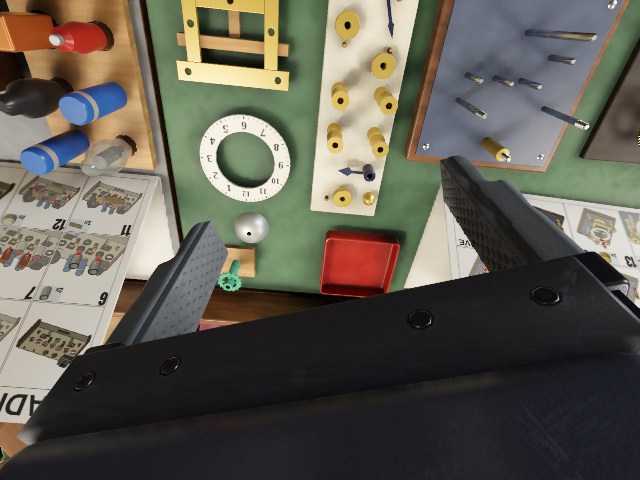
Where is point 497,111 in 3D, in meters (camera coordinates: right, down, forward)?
(0.204, -0.148, 0.389)

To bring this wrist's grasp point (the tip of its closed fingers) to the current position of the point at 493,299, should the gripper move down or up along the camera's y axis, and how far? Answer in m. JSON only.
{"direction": "down", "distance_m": 0.024}

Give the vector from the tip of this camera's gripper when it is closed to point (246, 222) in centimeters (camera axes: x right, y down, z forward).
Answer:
(-10.8, -1.2, 33.1)

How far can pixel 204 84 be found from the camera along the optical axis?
0.401 metres

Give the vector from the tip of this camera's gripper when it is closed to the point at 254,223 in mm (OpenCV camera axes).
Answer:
(-97, -10, 332)

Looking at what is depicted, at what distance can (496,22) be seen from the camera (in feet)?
1.122

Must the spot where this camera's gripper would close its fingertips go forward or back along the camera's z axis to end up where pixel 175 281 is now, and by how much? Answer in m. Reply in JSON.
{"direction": "back", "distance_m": 0.033}

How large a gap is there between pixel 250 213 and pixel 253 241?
0.042 meters

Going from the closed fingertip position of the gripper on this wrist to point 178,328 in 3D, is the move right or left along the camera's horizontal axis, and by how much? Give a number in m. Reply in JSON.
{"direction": "left", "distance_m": 0.051}

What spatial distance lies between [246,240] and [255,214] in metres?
0.041

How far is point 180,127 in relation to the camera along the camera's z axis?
0.430 metres

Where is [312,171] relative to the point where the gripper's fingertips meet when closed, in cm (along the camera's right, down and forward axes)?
(-1.2, -7.9, 30.4)

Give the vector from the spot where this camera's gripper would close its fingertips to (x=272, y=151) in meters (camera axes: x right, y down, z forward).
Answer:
(-0.062, -0.098, 0.272)

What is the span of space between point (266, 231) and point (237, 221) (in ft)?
0.146

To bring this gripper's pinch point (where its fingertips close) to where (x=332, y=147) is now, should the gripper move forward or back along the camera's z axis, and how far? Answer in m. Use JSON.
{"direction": "forward", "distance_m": 0.215}

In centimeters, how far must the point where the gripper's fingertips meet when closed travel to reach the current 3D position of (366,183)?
31.3

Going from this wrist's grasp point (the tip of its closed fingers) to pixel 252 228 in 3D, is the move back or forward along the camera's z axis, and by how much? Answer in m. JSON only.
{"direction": "forward", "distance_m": 0.333}

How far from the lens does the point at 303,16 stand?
0.362 metres

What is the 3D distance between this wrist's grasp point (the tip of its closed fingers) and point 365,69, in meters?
0.291

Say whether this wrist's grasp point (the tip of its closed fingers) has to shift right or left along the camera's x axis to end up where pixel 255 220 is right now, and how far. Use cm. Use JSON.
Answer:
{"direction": "left", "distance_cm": 9.5}
